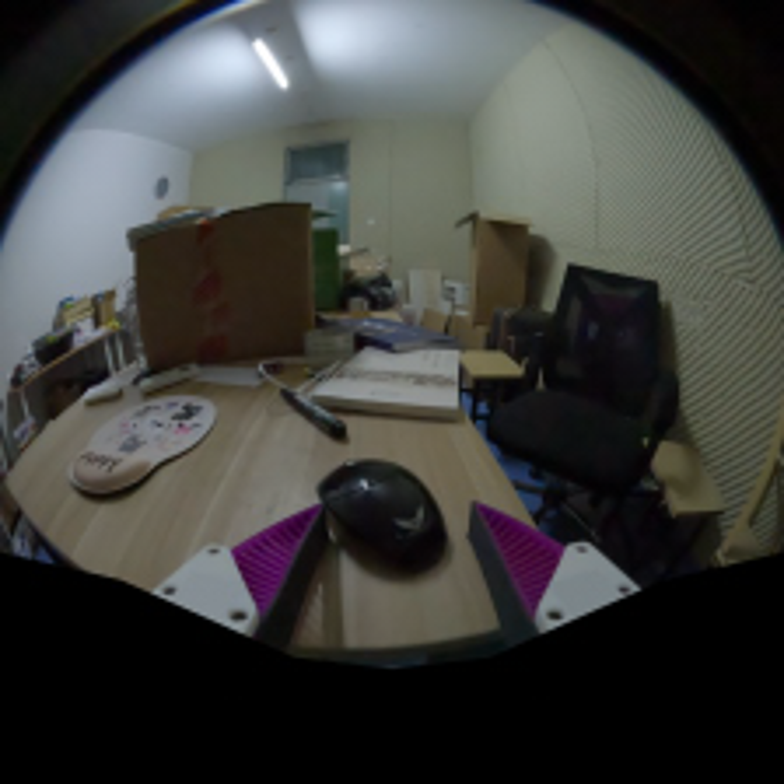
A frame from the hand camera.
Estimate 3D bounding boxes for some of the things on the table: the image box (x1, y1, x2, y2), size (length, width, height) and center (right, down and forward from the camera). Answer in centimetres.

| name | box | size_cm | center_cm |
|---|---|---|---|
| black computer mouse | [318, 458, 448, 570] | [7.8, 5.8, 3.7] | [-0.6, 8.0, 18.8] |

